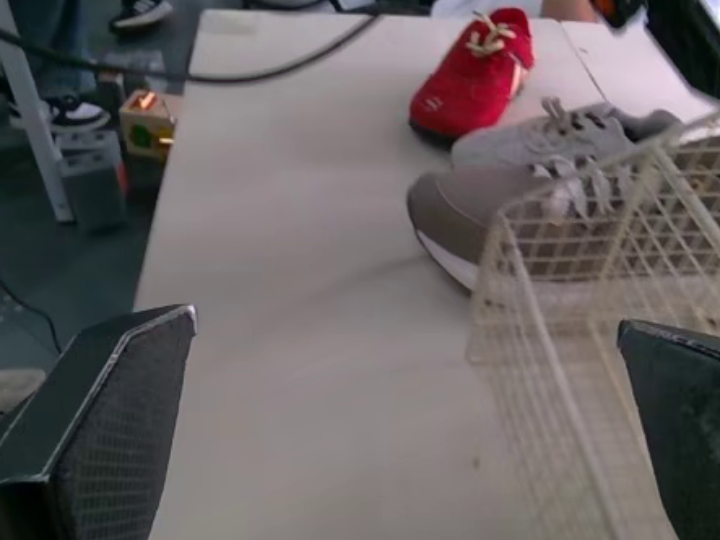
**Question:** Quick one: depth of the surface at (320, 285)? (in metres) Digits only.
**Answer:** 0.40

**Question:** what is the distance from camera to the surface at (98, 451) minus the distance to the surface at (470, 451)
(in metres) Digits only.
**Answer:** -0.25

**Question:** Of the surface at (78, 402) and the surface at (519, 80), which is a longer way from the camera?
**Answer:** surface at (519, 80)

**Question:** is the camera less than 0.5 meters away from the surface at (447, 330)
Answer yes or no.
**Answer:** yes

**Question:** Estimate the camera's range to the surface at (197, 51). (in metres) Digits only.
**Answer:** 0.60

